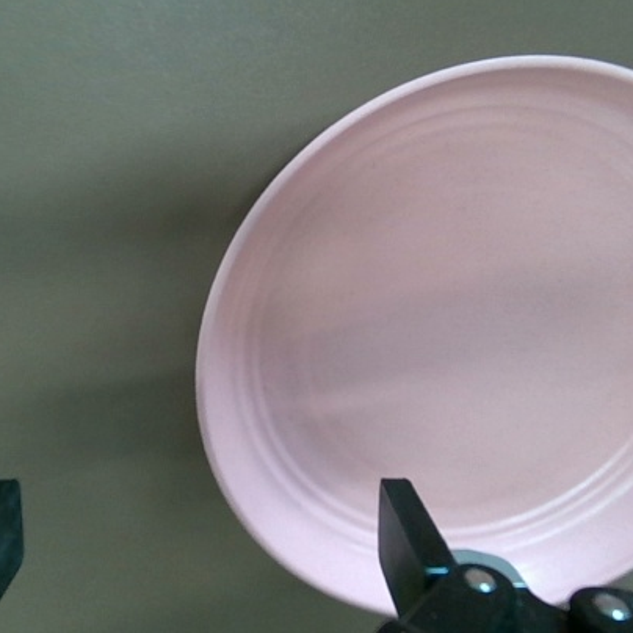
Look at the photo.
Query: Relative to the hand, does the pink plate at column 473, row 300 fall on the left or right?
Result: Right
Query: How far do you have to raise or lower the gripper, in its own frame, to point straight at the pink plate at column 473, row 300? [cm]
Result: Up: 4.5 cm
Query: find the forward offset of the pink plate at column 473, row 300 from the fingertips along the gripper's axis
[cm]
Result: 5.4 cm
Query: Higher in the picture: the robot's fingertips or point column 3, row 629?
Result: The robot's fingertips
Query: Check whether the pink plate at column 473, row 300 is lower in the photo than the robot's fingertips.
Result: No
